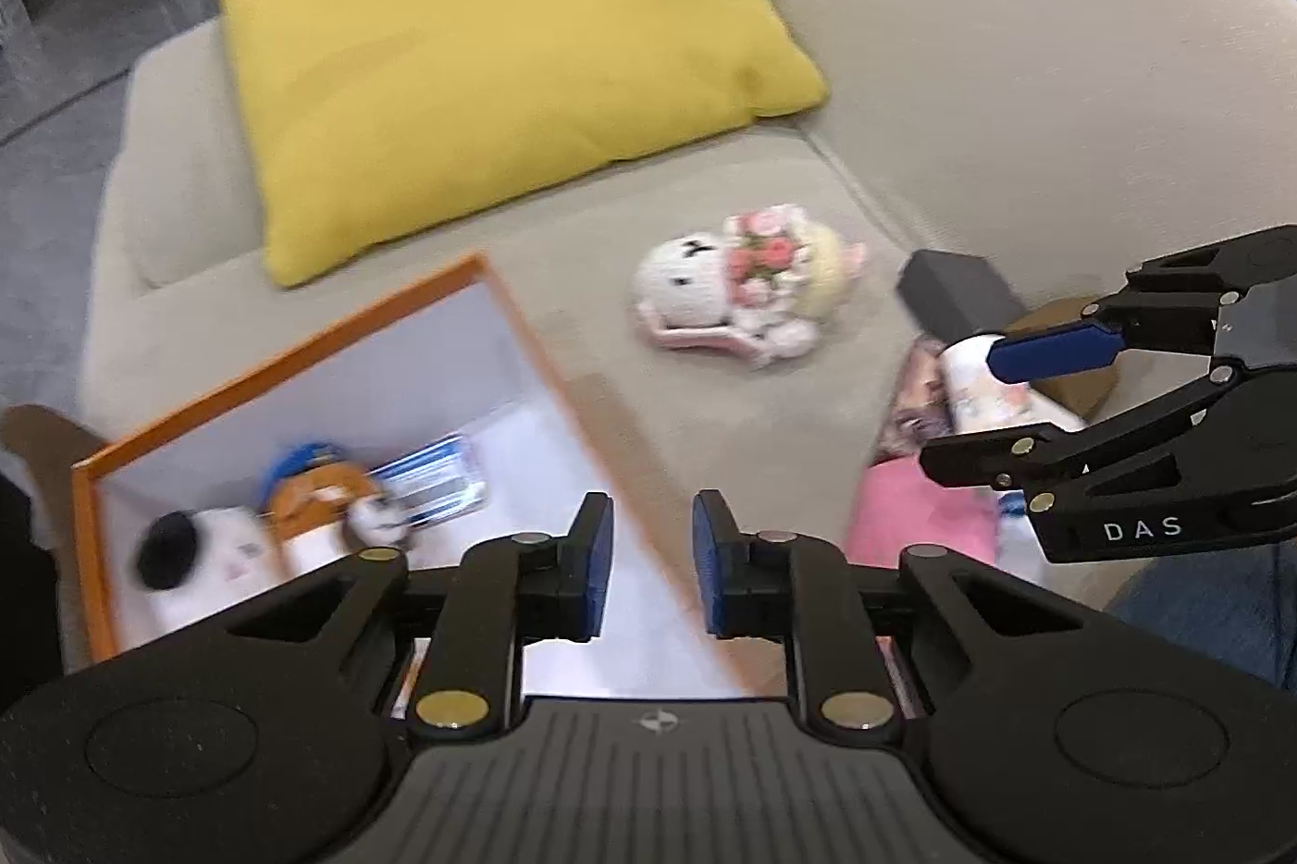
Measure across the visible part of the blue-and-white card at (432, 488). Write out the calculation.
True size: about 3.8 cm
Endpoints: (416, 450), (447, 520)
Size in the image = sqrt((447 - 416)^2 + (520 - 450)^2) = 77 px
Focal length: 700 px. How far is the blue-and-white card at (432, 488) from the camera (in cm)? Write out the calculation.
Depth = focal length * true size / size in the image = 700 * 3.8 / 77 = 34.5 cm
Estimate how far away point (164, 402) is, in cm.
38.4
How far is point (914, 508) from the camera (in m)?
0.295
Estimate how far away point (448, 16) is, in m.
0.423
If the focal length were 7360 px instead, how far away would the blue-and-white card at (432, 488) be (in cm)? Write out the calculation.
Depth = focal length * true size / size in the image = 7360 * 3.8 / 77 = 363.2 cm
